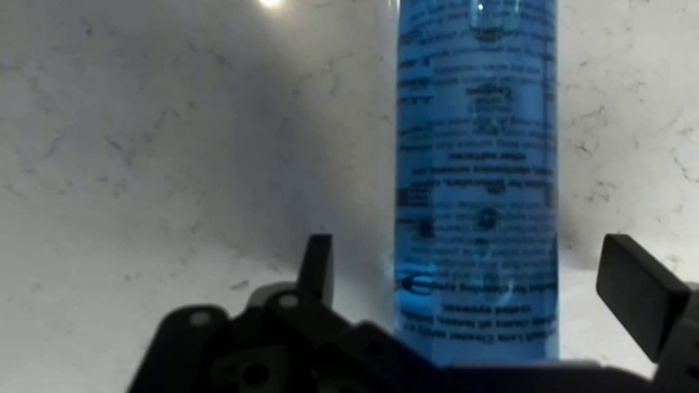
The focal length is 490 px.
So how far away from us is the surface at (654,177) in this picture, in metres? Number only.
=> 0.170
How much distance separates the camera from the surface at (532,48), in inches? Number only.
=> 4.9
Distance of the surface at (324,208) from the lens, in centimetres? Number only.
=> 17.0
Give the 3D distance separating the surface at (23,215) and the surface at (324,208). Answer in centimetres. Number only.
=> 10.0
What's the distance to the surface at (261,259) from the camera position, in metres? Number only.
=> 0.169
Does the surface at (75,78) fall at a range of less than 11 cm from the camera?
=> No.
